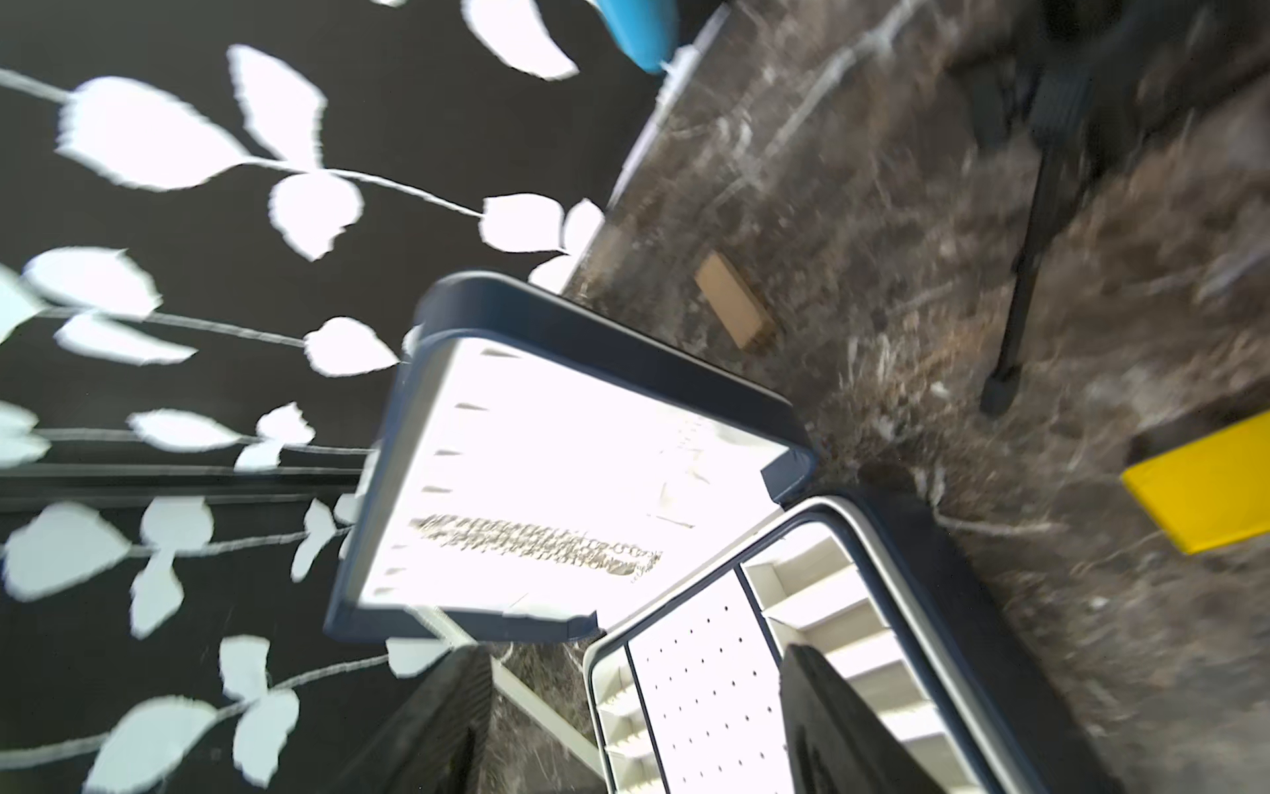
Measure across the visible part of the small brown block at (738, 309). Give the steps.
Physical span ≈ 7.8 cm
Edge pixels: (702, 260), (765, 345)
Span in pixels = √((765 − 702)² + (345 − 260)²) = 106 px
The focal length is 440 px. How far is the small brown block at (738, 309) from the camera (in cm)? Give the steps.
Depth = focal length × physical span ÷ span in pixels = 440 × 7.8 ÷ 106 = 32.4 cm
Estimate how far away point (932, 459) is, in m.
0.217
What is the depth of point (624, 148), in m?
0.431
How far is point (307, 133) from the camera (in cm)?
35.4
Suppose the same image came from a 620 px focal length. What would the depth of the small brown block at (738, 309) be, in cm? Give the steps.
Depth = focal length × physical span ÷ span in pixels = 620 × 7.8 ÷ 106 = 45.6 cm
